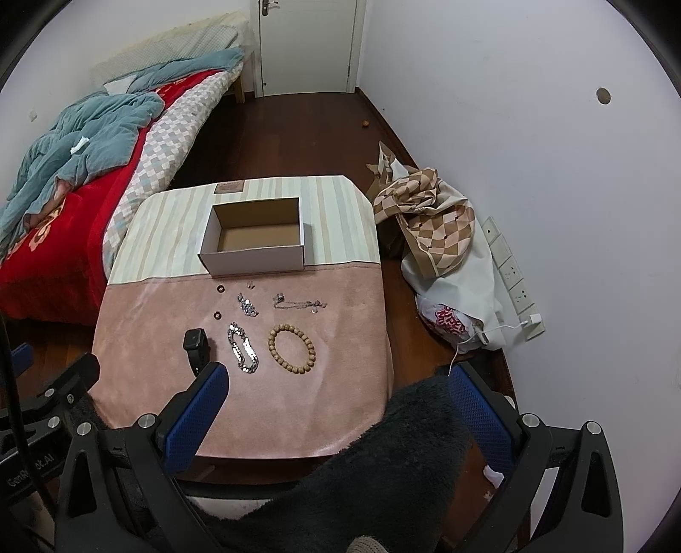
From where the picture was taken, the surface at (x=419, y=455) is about 25.6 centimeters away.
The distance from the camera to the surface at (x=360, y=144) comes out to 151.0 centimeters.
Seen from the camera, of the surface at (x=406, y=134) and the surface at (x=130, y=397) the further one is the surface at (x=406, y=134).
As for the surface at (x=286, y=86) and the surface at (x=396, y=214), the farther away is the surface at (x=286, y=86).
